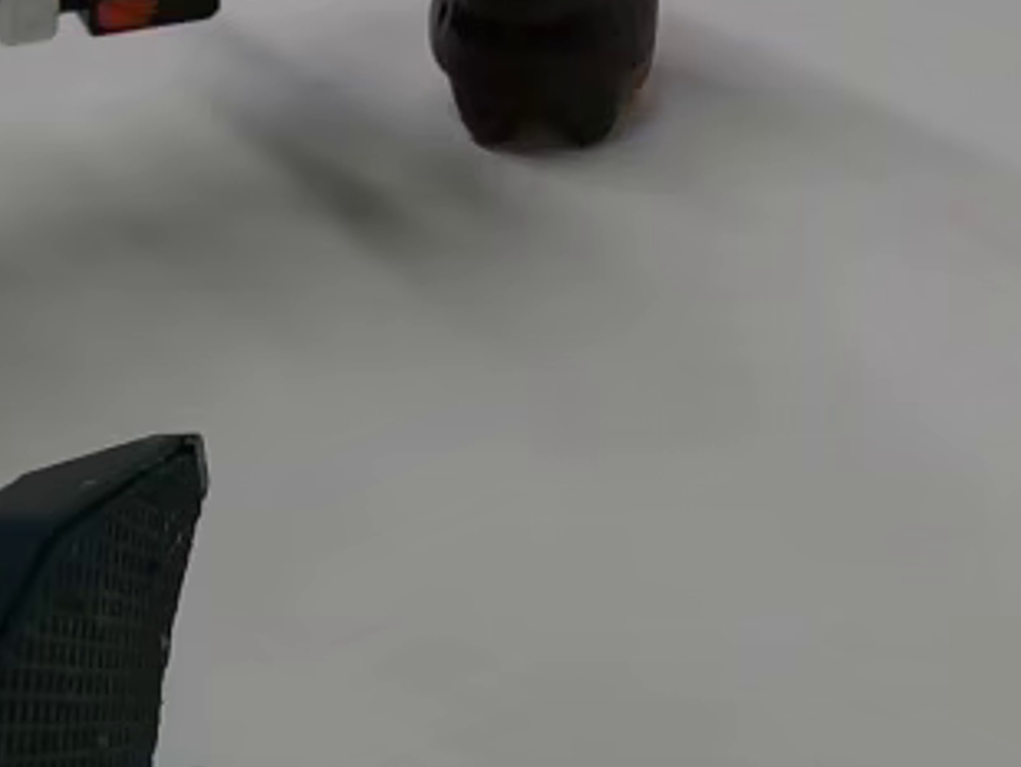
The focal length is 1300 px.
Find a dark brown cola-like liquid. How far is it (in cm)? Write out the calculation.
Location: (545, 24)
Edges: (431, 26), (658, 12)
Apparent size = √((658 - 431)² + (26 - 12)²) = 227 px
Real size ≈ 5.7 cm
Depth = focal length × real size / apparent size = 1300 × 5.7 / 227 = 32.6 cm
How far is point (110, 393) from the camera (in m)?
0.281
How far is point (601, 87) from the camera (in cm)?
32.4
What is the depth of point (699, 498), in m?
0.248
